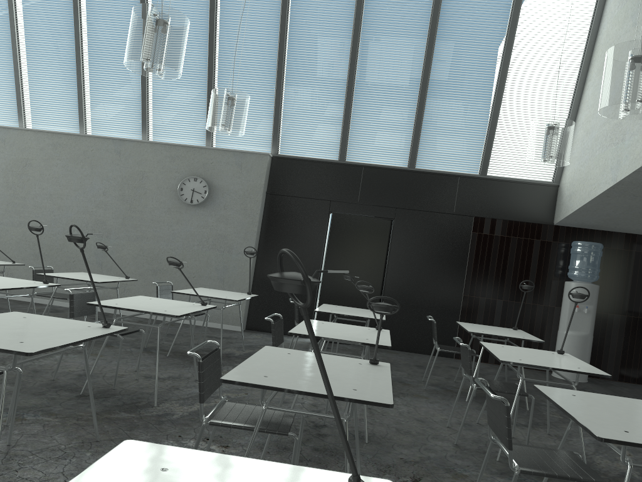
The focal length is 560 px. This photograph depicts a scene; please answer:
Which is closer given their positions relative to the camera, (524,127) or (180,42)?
(180,42)

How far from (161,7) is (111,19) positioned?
5.12 metres

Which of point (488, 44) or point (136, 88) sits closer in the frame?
point (488, 44)

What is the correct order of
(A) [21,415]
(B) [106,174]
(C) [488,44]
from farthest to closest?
(B) [106,174] → (C) [488,44] → (A) [21,415]

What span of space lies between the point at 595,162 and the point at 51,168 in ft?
24.1

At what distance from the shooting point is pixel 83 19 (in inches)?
312

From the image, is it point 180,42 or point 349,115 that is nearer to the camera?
point 180,42

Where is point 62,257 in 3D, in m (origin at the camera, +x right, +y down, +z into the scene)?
(-3.77, 0.23, 8.11)

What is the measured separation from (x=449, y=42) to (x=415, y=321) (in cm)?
377

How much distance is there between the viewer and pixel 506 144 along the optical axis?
7.54m

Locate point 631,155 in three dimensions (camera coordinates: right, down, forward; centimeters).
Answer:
(302, -83, 542)

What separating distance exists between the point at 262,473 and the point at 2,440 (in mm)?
2337

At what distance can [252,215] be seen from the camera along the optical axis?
25.7 feet

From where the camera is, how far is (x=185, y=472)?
1.31 m

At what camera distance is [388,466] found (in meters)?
3.33

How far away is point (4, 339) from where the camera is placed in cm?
245

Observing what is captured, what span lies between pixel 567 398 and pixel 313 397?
2.44 m

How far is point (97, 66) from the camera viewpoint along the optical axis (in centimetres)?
811

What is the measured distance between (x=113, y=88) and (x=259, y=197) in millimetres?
2724

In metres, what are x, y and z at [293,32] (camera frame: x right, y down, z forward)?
(-0.37, -2.84, 7.58)

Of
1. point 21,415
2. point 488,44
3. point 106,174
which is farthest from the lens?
point 106,174

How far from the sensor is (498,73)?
735 cm

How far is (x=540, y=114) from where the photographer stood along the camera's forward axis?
7417mm
